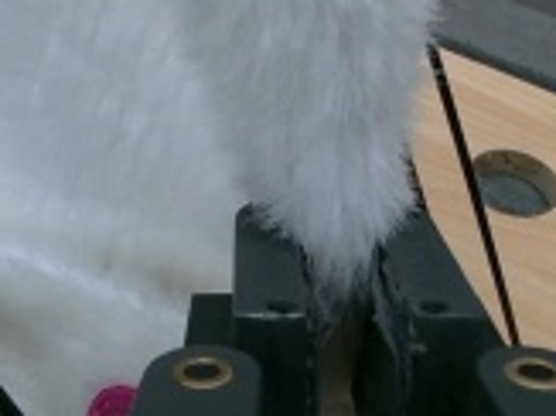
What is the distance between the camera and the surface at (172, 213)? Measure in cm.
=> 11.4
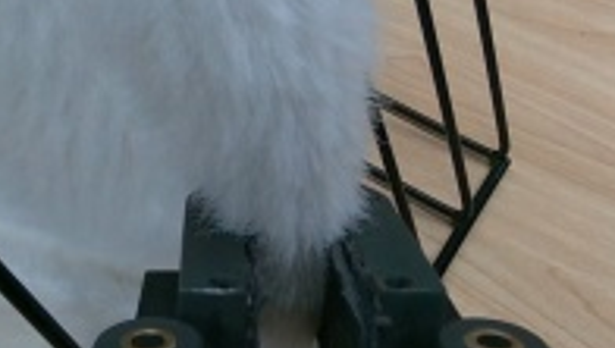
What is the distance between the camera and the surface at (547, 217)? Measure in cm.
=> 24.7
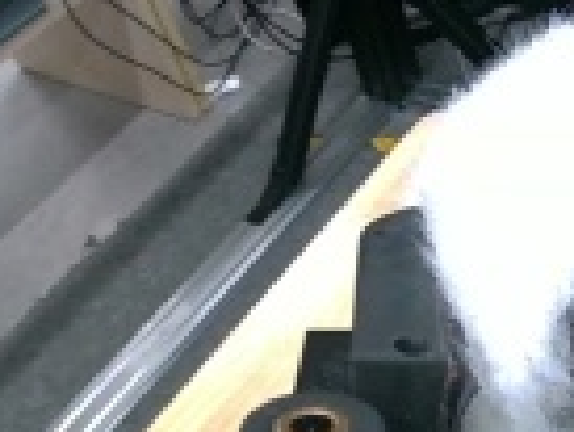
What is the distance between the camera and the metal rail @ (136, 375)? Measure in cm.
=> 132.1
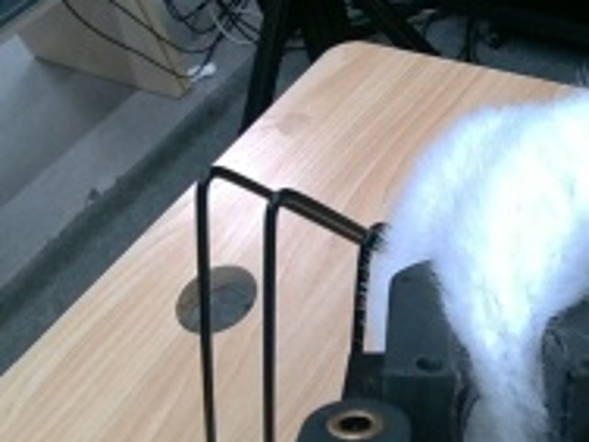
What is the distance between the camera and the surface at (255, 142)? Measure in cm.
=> 50.2
